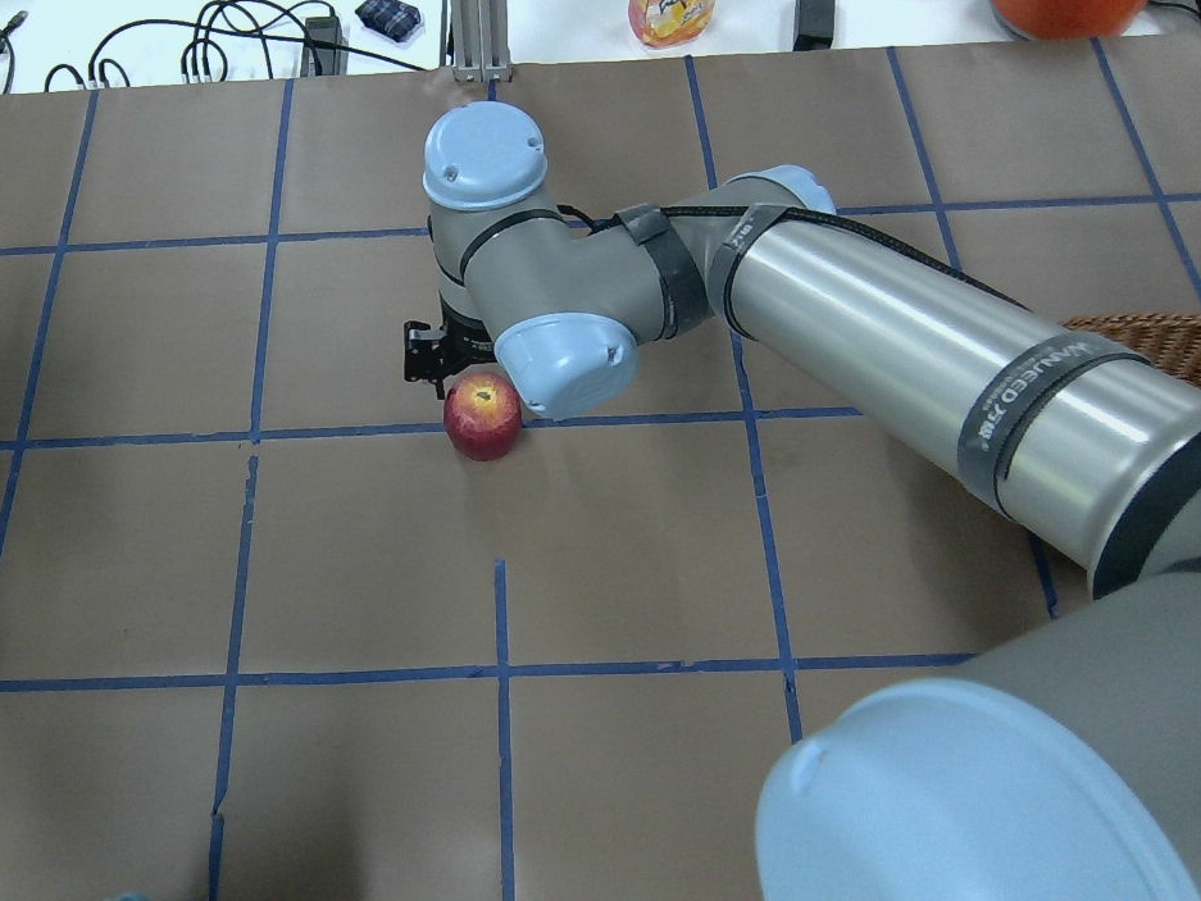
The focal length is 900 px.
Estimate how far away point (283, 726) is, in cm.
77.3
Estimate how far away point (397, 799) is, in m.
0.746
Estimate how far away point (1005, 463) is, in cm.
34.5
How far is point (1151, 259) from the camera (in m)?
0.917
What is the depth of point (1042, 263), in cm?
92.6
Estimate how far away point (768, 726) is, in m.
0.754
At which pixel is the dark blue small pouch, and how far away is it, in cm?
(391, 18), 120.7 cm
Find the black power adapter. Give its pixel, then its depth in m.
(814, 17), 1.153 m
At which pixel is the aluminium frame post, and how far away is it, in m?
(474, 39), 1.007 m
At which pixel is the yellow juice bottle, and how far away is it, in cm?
(663, 13), 114.5 cm
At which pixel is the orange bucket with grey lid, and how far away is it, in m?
(1055, 9), 1.096 m
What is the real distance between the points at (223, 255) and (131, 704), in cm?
48.1
